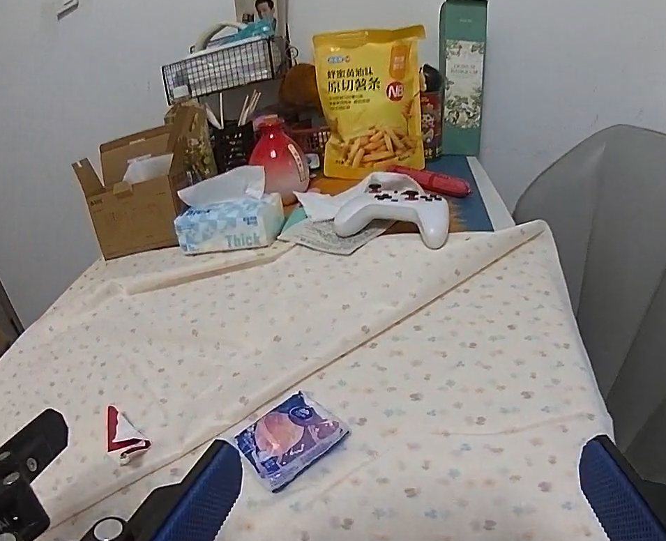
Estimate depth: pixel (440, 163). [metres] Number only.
0.843
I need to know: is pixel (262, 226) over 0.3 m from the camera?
Yes
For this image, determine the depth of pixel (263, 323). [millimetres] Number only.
423
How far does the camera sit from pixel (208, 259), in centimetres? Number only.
57.6
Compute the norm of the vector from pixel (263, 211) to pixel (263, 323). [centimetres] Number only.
19.2
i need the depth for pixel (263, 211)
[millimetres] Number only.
563
